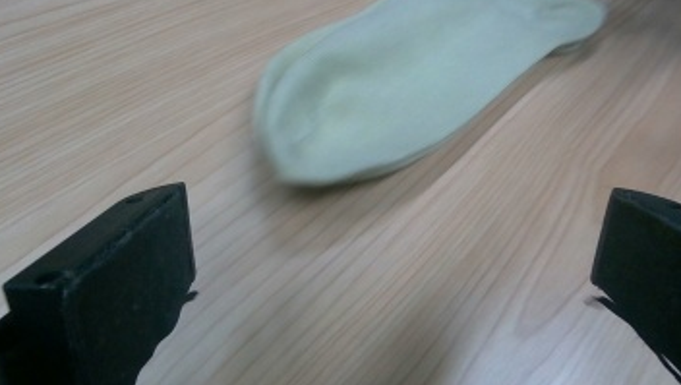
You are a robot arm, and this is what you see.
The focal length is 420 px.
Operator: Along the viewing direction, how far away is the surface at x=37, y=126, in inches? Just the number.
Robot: 5.8
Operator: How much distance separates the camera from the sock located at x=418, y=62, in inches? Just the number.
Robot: 7.2
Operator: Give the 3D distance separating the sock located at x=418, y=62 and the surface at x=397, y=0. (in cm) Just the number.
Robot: 4.2
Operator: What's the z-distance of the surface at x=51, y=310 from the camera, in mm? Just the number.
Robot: 55
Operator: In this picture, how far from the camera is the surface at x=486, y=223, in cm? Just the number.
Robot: 14.9
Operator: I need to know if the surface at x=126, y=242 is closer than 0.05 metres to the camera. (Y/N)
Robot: N
